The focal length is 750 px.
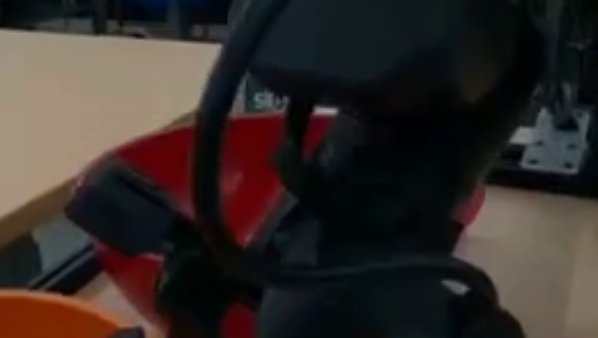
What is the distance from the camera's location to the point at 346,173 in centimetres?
25.6

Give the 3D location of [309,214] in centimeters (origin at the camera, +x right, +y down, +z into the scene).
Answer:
(0.3, 1.6, 26.1)

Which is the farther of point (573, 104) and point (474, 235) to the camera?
point (573, 104)

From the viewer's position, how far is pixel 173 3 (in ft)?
11.637

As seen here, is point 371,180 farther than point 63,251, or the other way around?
point 63,251

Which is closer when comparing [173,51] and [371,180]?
[371,180]

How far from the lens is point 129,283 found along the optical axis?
407 millimetres

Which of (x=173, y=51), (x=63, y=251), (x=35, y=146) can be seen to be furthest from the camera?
(x=173, y=51)

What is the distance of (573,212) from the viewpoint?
0.697 m

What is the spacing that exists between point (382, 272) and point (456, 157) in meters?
0.051

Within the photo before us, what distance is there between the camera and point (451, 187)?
0.258m

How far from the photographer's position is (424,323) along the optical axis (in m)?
0.229

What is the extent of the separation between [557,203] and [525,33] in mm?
491

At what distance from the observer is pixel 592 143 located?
2.366 feet

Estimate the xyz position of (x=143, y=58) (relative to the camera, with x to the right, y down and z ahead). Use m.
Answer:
(-0.245, -0.172, 1.168)

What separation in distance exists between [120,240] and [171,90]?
0.759m

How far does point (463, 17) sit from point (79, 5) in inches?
154.49

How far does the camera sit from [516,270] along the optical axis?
0.598 m

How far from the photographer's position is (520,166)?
2.461ft

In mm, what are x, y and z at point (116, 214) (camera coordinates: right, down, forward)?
(-62, 16, 247)

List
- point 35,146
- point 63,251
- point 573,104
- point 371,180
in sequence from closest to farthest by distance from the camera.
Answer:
point 371,180 < point 63,251 < point 35,146 < point 573,104

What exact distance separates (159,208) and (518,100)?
128 millimetres
